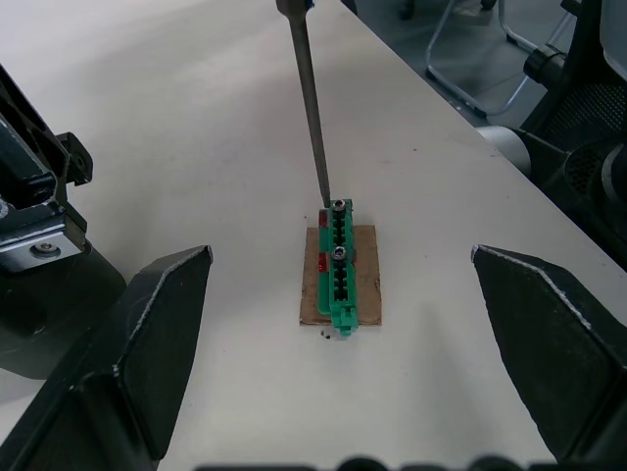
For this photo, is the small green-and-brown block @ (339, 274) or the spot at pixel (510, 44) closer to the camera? The small green-and-brown block @ (339, 274)
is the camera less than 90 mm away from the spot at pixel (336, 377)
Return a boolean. False
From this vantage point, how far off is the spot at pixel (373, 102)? Approx. 200 mm
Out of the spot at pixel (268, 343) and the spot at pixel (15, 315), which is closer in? The spot at pixel (15, 315)
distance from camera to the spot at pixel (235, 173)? Approx. 180 mm
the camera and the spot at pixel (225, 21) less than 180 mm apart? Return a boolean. False
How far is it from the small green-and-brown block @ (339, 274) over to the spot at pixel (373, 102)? Approx. 108 mm
